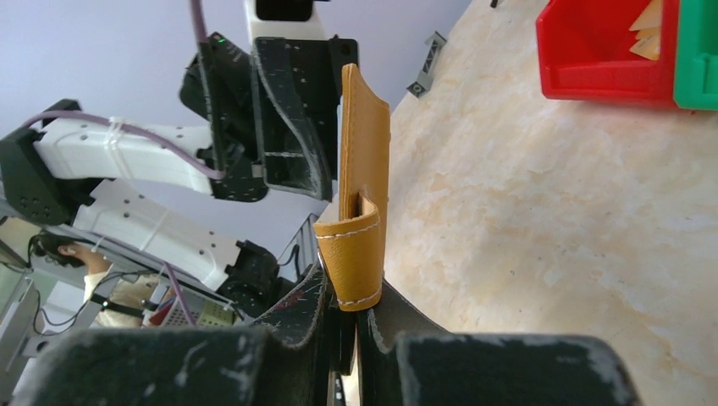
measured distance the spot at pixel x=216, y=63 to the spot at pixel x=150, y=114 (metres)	0.513
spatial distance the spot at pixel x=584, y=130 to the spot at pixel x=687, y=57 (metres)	0.107
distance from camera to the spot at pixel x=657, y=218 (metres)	0.225
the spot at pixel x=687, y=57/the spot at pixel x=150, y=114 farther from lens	spot at pixel x=150, y=114
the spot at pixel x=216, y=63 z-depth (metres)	0.295
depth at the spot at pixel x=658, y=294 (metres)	0.204
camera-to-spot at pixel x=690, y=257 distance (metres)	0.200
